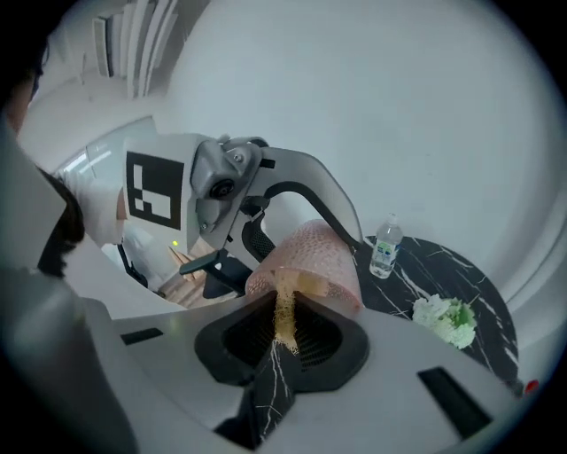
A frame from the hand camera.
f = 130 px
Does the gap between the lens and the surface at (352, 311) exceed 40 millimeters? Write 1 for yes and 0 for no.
1
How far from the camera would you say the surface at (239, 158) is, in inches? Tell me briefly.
Relative to the camera, the surface at (239, 158) sits at a depth of 3.2 inches.
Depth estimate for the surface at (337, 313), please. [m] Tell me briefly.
Seen from the camera, the surface at (337, 313) lies at a depth of 0.066 meters.
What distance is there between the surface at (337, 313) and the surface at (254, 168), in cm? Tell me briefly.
A string stretched from the surface at (337, 313) to the surface at (254, 168) would measure 10.6 centimeters.
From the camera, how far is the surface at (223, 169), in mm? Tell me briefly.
The surface at (223, 169) sits 69 millimeters from the camera.
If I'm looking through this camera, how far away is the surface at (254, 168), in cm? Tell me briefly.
The estimated depth of the surface at (254, 168) from the camera is 8.8 centimeters.
